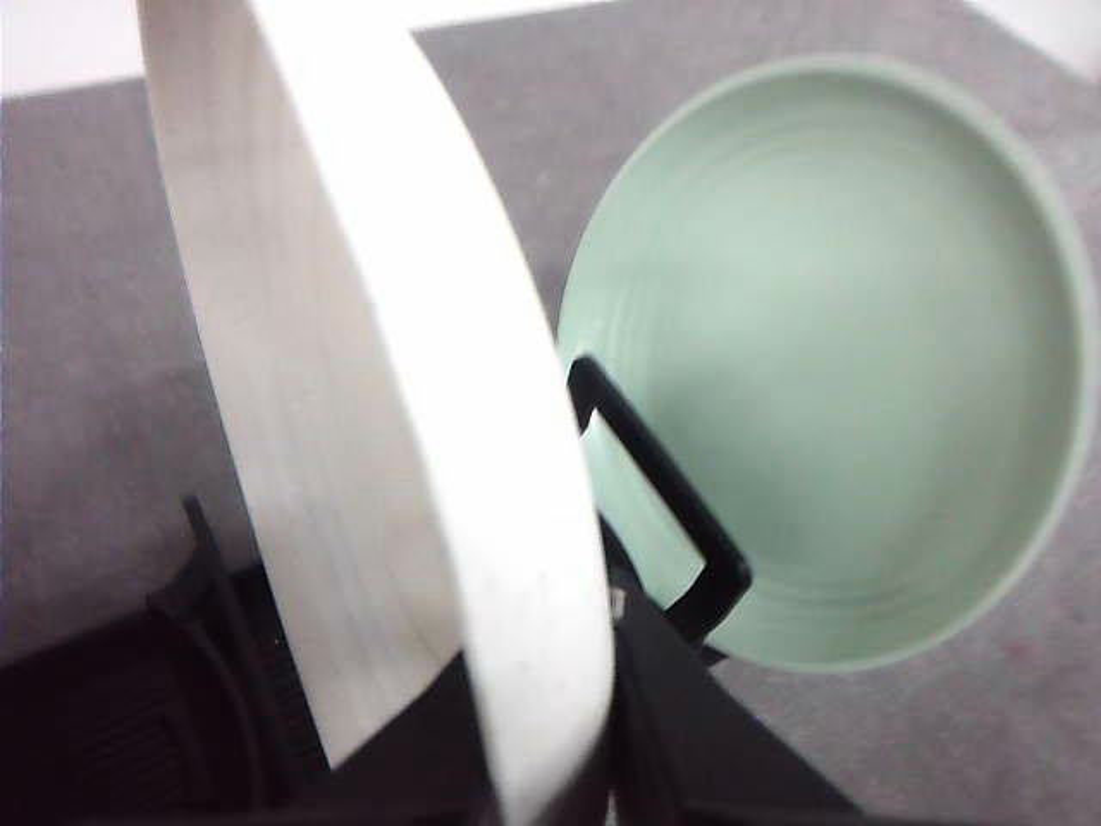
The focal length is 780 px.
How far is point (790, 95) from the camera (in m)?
0.261
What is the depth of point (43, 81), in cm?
46.8
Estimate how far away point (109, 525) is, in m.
0.312
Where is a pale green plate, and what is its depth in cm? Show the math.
Pixel: (843, 360)
Endpoints: (714, 87), (981, 613)
Apparent size = sqrt((981 - 714)^2 + (613 - 87)^2) = 590 px
Actual size ≈ 19.0 cm
Distance from the camera = focal length * actual size / apparent size = 780 * 19.0 / 590 = 25.1 cm
